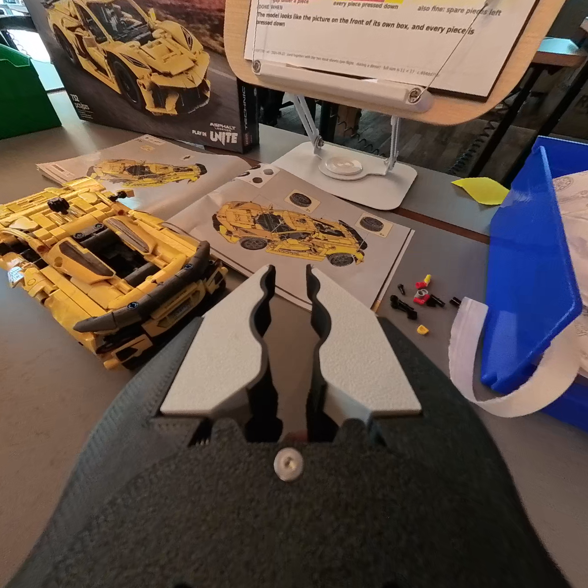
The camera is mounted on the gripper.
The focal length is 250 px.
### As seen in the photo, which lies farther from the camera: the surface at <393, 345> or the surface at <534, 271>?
the surface at <534, 271>

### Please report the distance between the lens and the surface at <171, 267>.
20.1 cm

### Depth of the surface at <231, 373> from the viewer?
7.3 cm

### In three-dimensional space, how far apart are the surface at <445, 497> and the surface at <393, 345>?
4.3 cm

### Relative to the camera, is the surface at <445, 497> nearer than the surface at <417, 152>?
yep

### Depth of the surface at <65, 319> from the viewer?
17.5 cm

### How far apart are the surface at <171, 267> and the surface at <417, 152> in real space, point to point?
271.6 cm

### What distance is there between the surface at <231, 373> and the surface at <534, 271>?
22.2 cm

